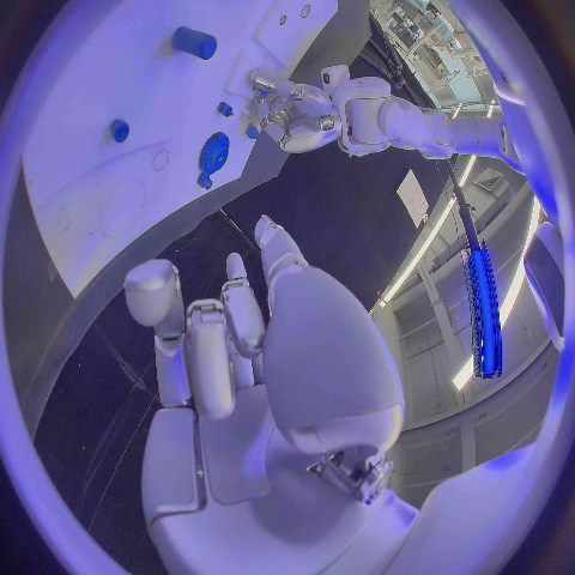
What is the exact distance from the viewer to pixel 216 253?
2.988 feet

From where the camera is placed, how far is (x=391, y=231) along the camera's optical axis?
98.0 centimetres

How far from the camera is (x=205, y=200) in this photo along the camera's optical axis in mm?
310

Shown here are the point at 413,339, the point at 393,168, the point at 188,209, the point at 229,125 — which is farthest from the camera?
the point at 413,339

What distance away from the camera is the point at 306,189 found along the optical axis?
0.976 m

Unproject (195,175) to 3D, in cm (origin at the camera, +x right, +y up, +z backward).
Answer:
(-14.2, 14.9, -22.1)

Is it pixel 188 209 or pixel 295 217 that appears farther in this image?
pixel 295 217

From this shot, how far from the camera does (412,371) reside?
6.630 ft

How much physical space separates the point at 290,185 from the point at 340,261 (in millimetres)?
539

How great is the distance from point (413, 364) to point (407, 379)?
0.712 ft

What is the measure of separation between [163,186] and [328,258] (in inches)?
40.68

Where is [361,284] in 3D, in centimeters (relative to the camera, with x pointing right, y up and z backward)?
(58.5, 1.7, -110.0)

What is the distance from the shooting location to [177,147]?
14.8 cm

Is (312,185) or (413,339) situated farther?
(413,339)

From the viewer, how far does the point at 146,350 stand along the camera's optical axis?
52.5cm

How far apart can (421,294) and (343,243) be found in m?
2.276

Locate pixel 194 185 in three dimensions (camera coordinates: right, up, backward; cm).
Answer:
(-15.2, 14.3, -23.6)

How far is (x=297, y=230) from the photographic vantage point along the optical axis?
3.453 feet

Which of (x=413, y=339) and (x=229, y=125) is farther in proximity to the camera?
(x=413, y=339)

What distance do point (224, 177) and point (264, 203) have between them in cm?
75.1

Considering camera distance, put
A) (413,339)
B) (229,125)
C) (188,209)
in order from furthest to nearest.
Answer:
(413,339) > (188,209) > (229,125)

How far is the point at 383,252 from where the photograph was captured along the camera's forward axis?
40.24 inches

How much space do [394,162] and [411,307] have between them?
7.379 feet
